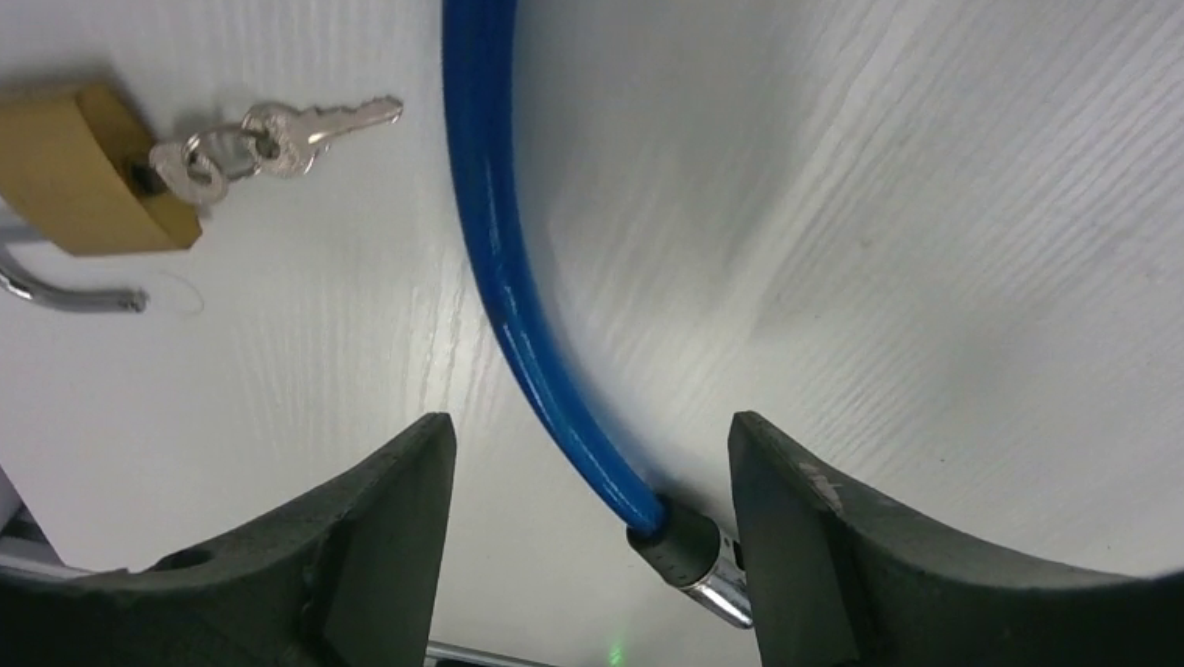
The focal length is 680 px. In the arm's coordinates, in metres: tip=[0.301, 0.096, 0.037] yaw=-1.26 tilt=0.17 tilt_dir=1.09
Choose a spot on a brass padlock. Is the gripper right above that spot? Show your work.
Brass padlock: at (55, 142)
Where the gripper would land: (605, 334)
Offset right in the picture ≈ -0.107 m
Offset up in the picture ≈ 0.054 m
Picture right, in the arm's axes = (cos(yaw), sin(yaw)) = (cos(-1.26), sin(-1.26)) = (0.306, -0.952)
Picture up, in the arm's axes = (-sin(yaw), cos(yaw)) = (0.952, 0.306)
Move = offset right · picture right + offset up · picture up = -0.107 · (0.306, -0.952) + 0.054 · (0.952, 0.306) = (0.019, 0.118) m
New position = tip + move = (0.301, 0.096) + (0.019, 0.118) = (0.320, 0.214) m
Distance to move = √(0.019² + 0.118²) = 0.120 m
Lined up (within 0.02 m)? 0.120 ≥ 0.02, so no
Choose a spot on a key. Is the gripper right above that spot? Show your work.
Key: at (299, 133)
Where the gripper would land: (605, 334)
Offset right in the picture ≈ -0.063 m
Offset up in the picture ≈ 0.053 m
Picture right, in the arm's axes = (cos(yaw), sin(yaw)) = (cos(-1.26), sin(-1.26)) = (0.306, -0.952)
Picture up, in the arm's axes = (-sin(yaw), cos(yaw)) = (0.952, 0.306)
Move = offset right · picture right + offset up · picture up = -0.063 · (0.306, -0.952) + 0.053 · (0.952, 0.306) = (0.031, 0.076) m
New position = tip + move = (0.301, 0.096) + (0.031, 0.076) = (0.332, 0.172) m
Distance to move = √(0.031² + 0.076²) = 0.082 m
Lined up (within 0.02 m)? 0.082 ≥ 0.02, so no
